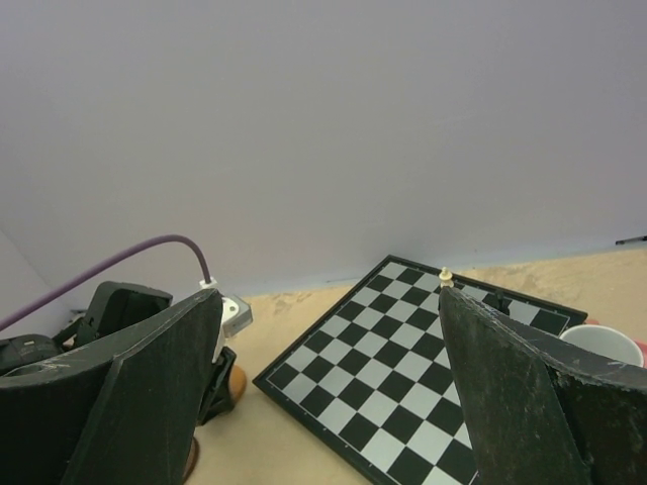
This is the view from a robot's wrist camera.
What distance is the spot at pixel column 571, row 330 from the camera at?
15.6 inches
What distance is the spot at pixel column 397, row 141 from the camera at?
23.0 inches
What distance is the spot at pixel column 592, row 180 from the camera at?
22.4 inches
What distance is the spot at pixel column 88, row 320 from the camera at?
15.2 inches
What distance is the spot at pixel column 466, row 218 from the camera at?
25.1 inches
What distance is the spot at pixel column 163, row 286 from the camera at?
33.0 inches
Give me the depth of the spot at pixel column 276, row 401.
20.3 inches
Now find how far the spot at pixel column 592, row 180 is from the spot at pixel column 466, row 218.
7.2 inches
